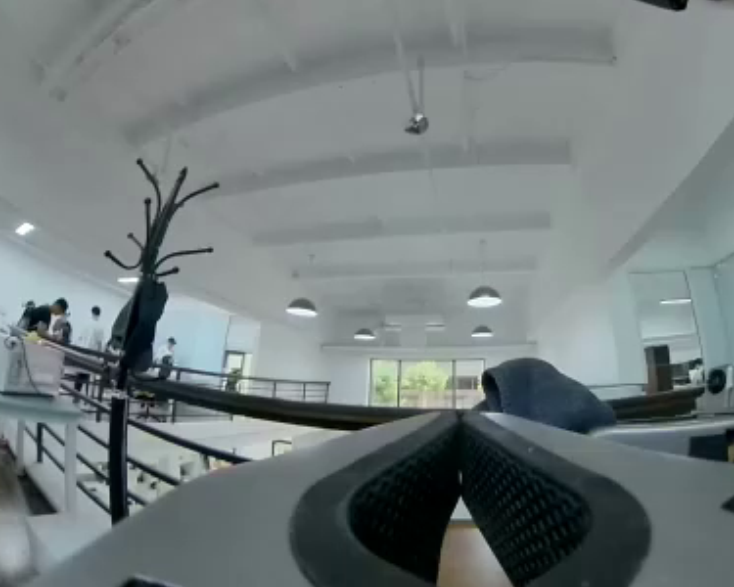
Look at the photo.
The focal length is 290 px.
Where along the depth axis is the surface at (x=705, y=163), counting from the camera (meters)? In camera coordinates, the surface at (x=705, y=163) has a depth of 1.30 m.
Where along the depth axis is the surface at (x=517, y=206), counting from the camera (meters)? In camera coordinates, the surface at (x=517, y=206) has a depth of 4.36 m.
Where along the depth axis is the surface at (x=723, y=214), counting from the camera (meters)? In camera coordinates, the surface at (x=723, y=214) has a depth of 1.77 m.
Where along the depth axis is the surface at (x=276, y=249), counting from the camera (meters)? In camera coordinates, the surface at (x=276, y=249) has a depth of 6.31 m.
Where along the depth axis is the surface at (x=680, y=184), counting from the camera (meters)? In camera coordinates, the surface at (x=680, y=184) has a depth of 1.63 m.
